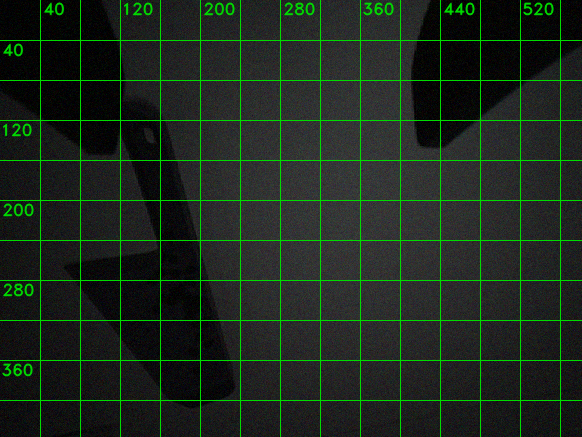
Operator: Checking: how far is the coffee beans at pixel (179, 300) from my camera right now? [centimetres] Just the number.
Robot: 50.7
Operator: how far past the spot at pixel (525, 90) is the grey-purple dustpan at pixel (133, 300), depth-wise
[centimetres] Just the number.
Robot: 8.4
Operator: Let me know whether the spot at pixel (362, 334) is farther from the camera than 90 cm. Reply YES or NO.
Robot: NO
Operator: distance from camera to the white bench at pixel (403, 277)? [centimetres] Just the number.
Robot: 51.8
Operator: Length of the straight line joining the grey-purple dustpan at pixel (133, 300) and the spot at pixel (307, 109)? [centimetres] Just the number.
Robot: 23.8
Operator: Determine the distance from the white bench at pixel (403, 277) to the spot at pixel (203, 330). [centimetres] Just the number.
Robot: 19.7
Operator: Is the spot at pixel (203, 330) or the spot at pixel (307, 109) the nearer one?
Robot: spot at pixel (307, 109)
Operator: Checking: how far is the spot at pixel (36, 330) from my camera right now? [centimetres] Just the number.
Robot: 50.9
